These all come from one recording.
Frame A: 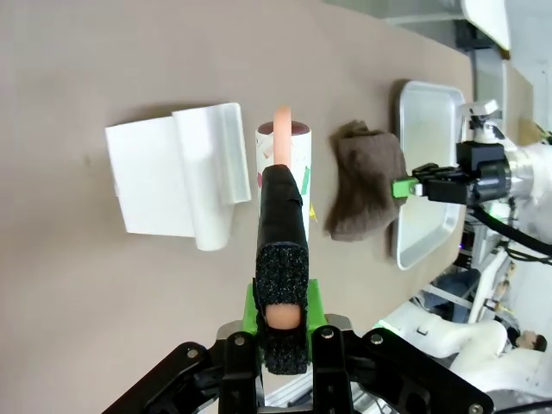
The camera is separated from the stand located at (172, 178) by 23.9 cm.
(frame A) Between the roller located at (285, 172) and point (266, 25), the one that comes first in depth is the roller located at (285, 172).
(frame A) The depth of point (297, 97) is 36.0 cm.
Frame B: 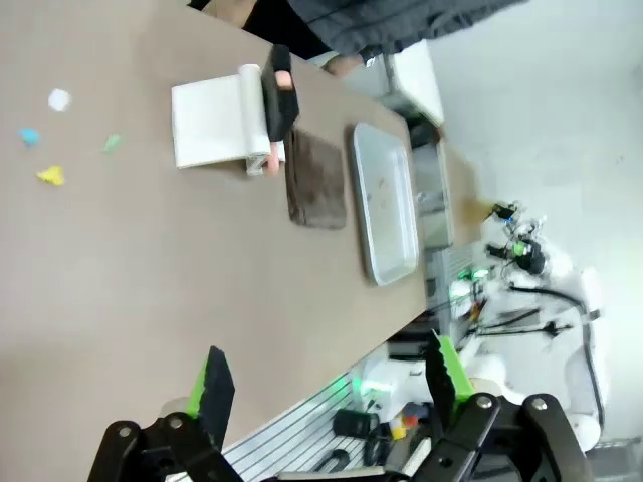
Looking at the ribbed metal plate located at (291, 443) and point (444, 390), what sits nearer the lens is point (444, 390).
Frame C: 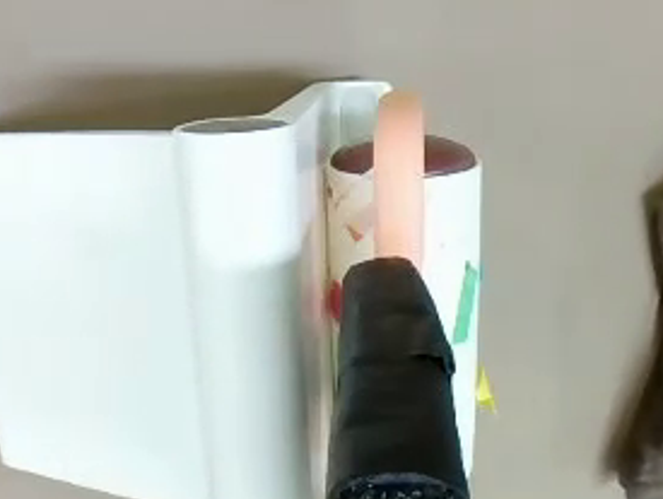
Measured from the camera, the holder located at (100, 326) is 22.0 cm away.
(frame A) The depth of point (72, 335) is 26.1 cm.
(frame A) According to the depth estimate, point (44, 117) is 20.2 cm from the camera.
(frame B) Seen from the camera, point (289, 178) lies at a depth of 56.1 cm.
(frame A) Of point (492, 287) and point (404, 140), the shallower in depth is point (404, 140).
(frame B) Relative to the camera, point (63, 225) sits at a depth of 27.2 cm.
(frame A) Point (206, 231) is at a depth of 23.2 cm.
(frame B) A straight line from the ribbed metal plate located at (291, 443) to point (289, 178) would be 55.6 cm long.
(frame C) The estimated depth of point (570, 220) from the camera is 34.3 cm.
